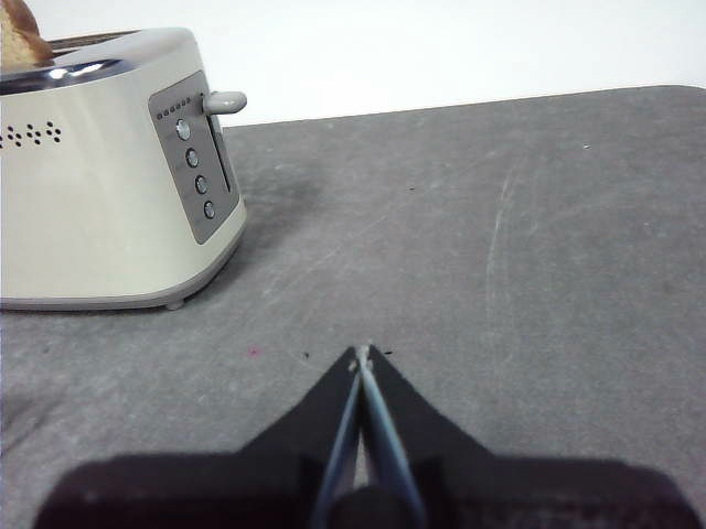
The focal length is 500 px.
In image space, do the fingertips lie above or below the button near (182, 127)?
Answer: below
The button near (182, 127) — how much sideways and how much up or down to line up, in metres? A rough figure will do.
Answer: left: 0.13, up: 0.03
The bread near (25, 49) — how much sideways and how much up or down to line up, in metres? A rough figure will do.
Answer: left: 0.22, up: 0.09
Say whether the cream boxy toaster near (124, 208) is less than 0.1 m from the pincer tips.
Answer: no
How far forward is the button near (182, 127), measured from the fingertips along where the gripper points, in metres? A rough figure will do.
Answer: 0.26
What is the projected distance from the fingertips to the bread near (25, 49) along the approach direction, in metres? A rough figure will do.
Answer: 0.25
